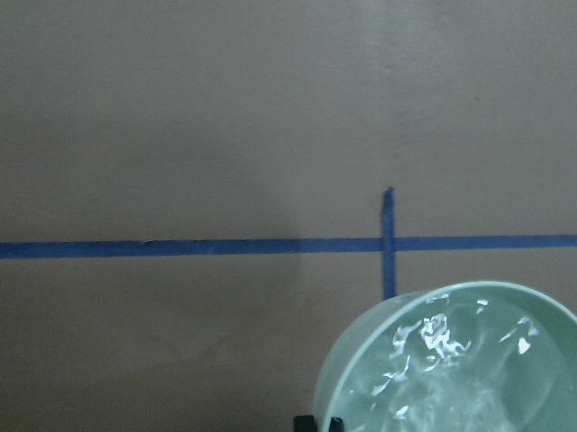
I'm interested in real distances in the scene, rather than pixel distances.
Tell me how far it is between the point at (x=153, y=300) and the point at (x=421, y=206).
about 19.6 centimetres
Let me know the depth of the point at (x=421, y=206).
about 30.5 centimetres
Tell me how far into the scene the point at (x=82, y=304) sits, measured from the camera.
about 25.5 centimetres
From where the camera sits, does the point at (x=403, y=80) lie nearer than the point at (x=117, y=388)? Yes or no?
no
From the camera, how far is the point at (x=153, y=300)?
about 26.3 centimetres
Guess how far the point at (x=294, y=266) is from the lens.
about 28.4 centimetres
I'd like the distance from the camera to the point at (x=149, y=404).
about 26.1 centimetres
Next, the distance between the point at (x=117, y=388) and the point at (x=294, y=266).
about 13.3 centimetres
